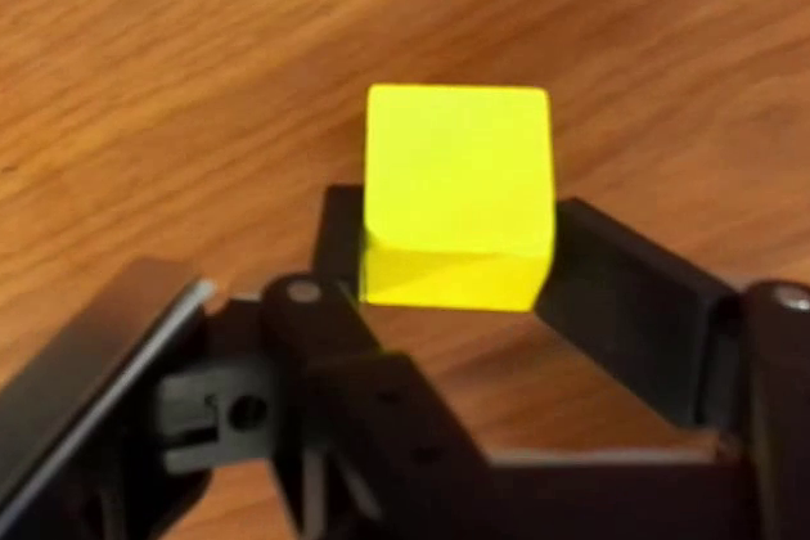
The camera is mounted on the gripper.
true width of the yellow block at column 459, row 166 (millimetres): 29
